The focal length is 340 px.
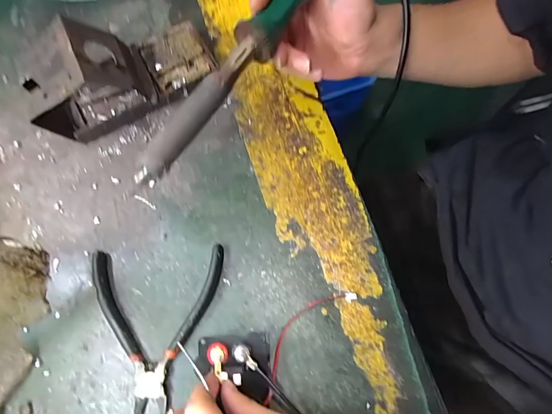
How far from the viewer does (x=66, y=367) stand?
0.279 meters

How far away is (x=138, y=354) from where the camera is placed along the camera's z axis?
27.4cm

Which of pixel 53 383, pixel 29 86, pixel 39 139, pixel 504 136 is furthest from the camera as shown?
pixel 504 136

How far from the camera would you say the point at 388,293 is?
29.8cm

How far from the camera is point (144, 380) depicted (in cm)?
26.5

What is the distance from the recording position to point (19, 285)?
0.257 metres

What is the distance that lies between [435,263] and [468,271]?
0.035m

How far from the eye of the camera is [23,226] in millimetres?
323

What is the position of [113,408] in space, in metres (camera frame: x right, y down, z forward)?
(-0.133, 0.166, 0.268)

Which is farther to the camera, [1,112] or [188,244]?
[1,112]

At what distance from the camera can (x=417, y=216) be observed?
1.350 feet

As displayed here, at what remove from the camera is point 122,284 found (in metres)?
0.305

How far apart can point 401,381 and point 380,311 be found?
58 mm

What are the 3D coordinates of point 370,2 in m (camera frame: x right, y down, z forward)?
(0.073, -0.156, 0.276)

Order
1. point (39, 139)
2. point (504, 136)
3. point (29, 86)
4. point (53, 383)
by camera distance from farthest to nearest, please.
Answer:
point (504, 136), point (39, 139), point (29, 86), point (53, 383)

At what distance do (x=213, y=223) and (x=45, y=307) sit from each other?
155mm

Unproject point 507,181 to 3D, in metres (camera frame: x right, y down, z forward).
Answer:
(0.248, -0.027, 0.370)

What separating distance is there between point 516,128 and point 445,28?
0.544 feet

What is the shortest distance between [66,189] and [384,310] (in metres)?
0.323

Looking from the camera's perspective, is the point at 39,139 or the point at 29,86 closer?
the point at 29,86

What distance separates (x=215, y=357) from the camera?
0.252 meters

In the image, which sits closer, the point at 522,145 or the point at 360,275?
the point at 360,275

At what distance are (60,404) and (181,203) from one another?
0.647 ft
